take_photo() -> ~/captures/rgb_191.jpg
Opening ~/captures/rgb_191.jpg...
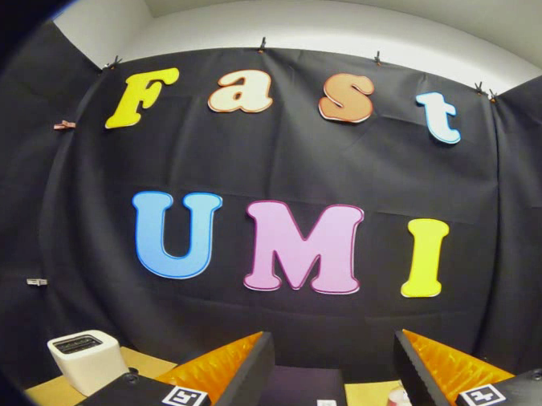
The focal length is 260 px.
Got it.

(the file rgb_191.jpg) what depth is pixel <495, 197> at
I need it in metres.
0.764 m
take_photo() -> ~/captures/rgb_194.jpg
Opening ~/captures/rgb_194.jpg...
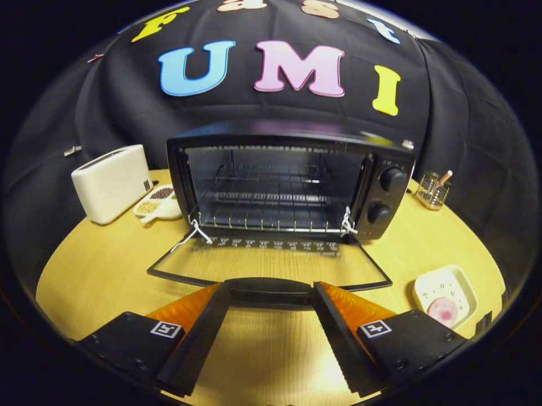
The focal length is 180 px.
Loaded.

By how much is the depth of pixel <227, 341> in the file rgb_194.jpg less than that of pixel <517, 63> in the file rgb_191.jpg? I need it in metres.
0.805 m
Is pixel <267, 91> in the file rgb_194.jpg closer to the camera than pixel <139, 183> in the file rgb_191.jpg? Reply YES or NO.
YES
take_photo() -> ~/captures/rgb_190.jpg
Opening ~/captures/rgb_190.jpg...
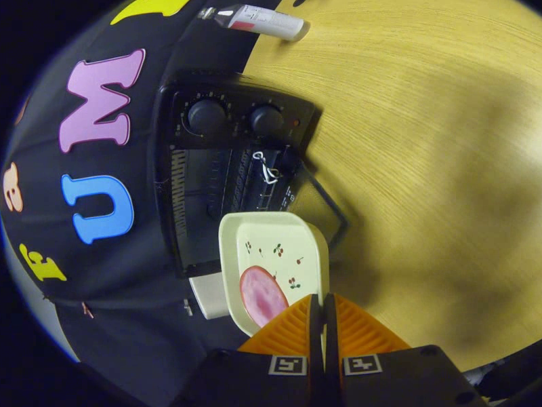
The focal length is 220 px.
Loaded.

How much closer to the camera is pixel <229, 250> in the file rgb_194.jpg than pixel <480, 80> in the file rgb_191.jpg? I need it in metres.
0.647 m
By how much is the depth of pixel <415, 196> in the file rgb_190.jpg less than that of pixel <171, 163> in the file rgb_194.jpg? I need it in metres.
0.043 m
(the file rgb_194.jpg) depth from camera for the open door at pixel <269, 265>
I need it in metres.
0.253 m
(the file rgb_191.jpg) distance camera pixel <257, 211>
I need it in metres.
0.800 m
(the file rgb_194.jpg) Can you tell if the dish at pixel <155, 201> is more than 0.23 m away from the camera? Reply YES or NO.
YES
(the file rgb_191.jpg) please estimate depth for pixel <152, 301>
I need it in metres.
0.764 m
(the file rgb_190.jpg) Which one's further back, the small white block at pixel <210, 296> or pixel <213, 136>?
the small white block at pixel <210, 296>
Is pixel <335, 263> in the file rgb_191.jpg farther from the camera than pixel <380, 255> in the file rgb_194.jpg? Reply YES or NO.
YES
